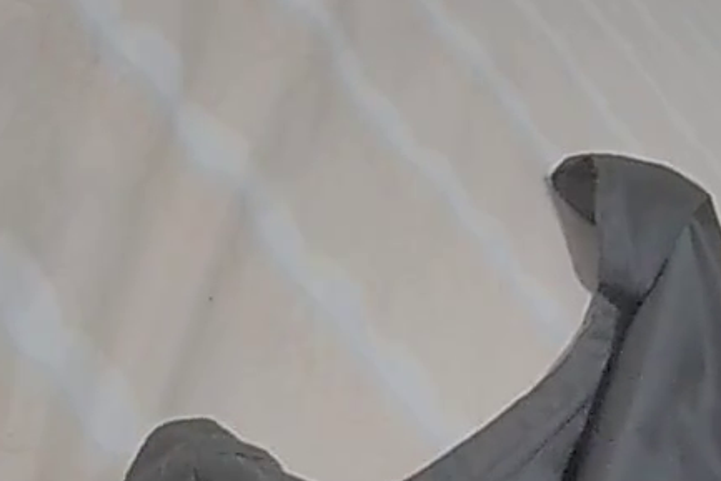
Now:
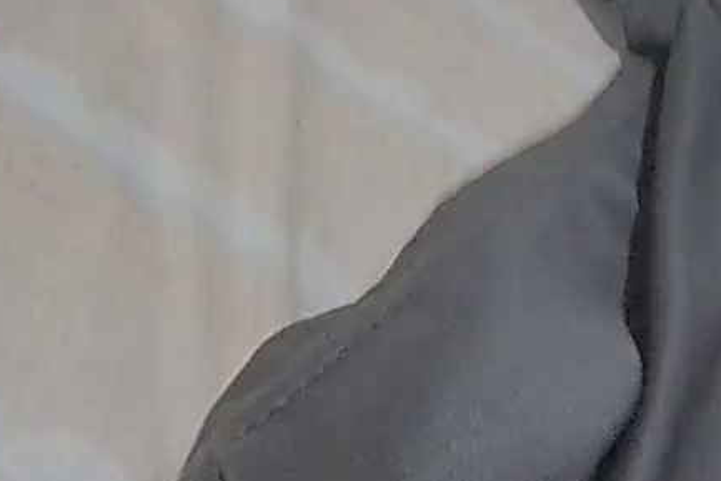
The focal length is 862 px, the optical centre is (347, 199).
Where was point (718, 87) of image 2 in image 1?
[681, 351]
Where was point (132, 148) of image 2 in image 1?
[11, 286]
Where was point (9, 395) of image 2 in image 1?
out of view
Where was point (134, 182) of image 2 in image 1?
out of view
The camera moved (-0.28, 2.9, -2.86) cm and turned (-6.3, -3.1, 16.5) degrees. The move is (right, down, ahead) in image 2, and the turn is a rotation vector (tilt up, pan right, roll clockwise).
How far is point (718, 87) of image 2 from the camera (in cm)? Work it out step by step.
Match in image 1: (681, 351)
Lens distortion: too large to triangulate
Depth: about 31.4 cm
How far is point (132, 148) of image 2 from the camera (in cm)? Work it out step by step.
Match in image 1: (11, 286)
Lens distortion: too large to triangulate
Depth: about 20.5 cm
